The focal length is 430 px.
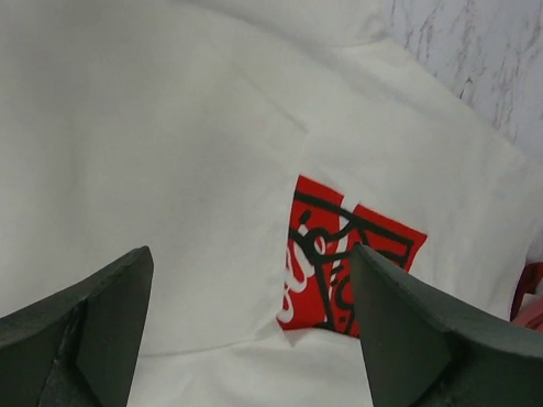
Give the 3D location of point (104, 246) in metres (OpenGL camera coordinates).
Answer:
(-0.092, -0.024, -0.233)

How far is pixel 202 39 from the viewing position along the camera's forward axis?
238mm

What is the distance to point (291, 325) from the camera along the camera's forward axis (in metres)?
0.331

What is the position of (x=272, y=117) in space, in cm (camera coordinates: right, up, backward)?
(0.0, 5.5, -27.7)

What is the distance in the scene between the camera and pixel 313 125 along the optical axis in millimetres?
299

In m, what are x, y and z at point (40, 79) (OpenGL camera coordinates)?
(-0.109, 0.058, -0.197)

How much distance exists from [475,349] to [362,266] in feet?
0.218

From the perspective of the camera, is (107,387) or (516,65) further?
(516,65)

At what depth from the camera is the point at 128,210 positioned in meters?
0.236

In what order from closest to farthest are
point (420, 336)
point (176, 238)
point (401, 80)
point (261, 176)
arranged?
point (420, 336)
point (176, 238)
point (261, 176)
point (401, 80)

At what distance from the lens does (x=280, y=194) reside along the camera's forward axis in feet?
0.972

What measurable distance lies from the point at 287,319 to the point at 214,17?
21.6 cm

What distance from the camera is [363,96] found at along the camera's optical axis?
0.319 m

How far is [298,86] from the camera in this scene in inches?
11.16

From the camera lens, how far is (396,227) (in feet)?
1.236

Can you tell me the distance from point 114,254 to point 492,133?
37.6 centimetres

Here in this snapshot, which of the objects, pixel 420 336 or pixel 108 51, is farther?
pixel 108 51

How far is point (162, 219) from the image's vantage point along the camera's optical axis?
0.819ft

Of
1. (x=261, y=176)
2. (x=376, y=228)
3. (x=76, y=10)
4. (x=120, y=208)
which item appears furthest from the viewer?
(x=376, y=228)

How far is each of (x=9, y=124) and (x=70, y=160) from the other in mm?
32

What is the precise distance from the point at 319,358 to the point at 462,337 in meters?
0.303

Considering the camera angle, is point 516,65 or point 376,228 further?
point 516,65

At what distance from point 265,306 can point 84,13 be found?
21.6 centimetres
